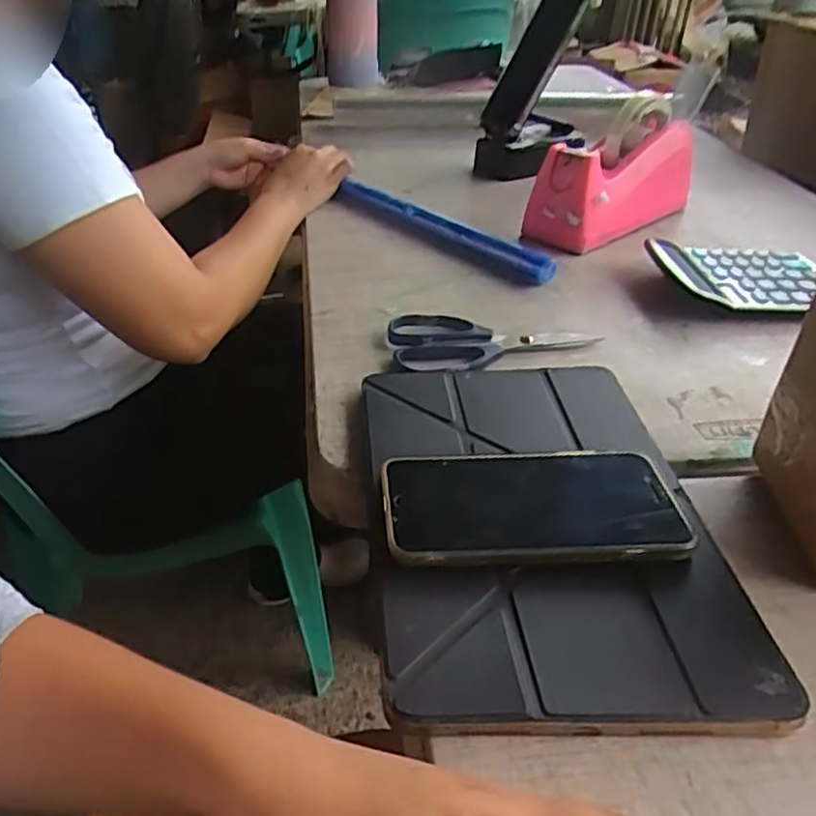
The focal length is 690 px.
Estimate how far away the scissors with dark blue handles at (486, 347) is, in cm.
56.0
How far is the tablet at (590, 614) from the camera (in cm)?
39.9
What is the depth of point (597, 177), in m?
0.671
